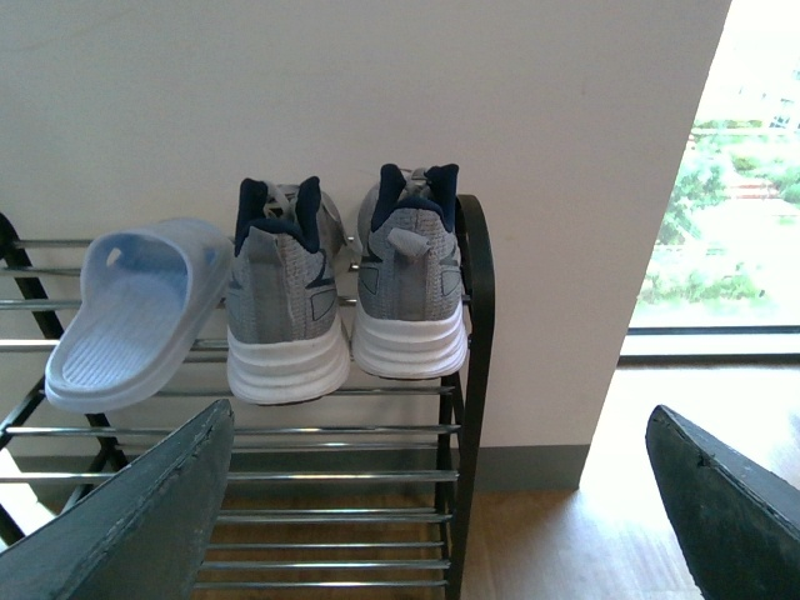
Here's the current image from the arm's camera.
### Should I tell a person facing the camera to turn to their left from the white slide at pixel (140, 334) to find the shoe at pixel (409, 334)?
yes

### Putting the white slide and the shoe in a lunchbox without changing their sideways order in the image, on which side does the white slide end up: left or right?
left

